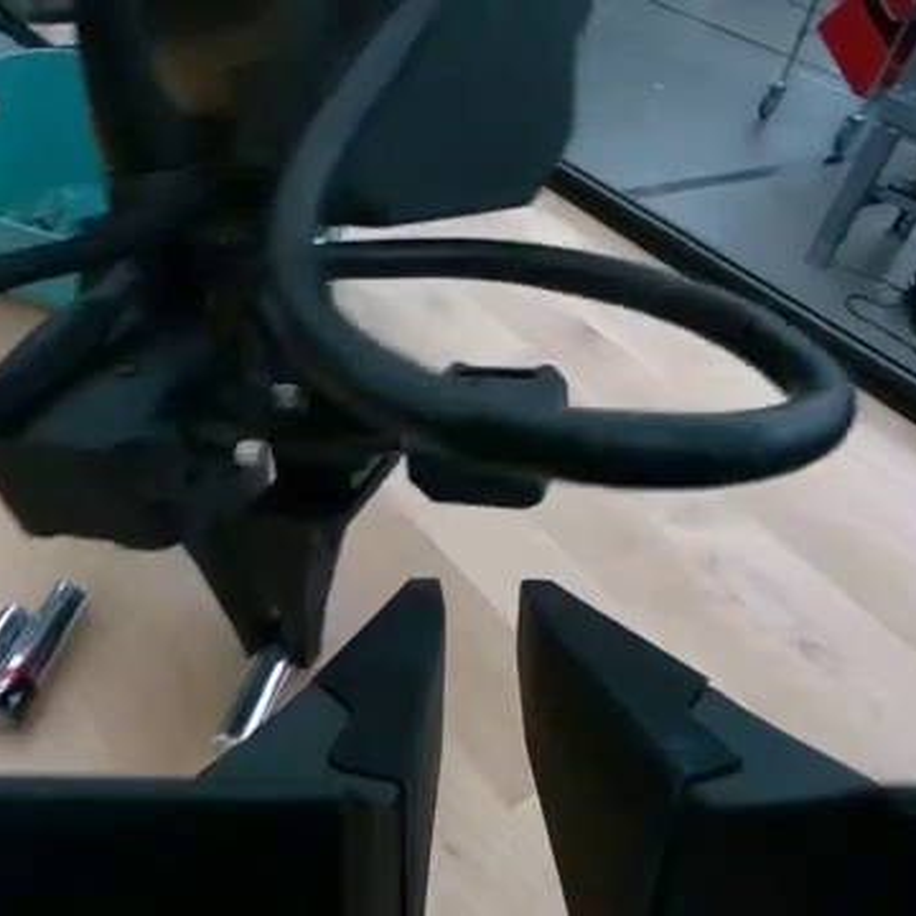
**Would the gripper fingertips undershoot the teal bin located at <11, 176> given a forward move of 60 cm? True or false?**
False

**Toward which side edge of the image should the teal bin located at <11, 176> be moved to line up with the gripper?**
Right

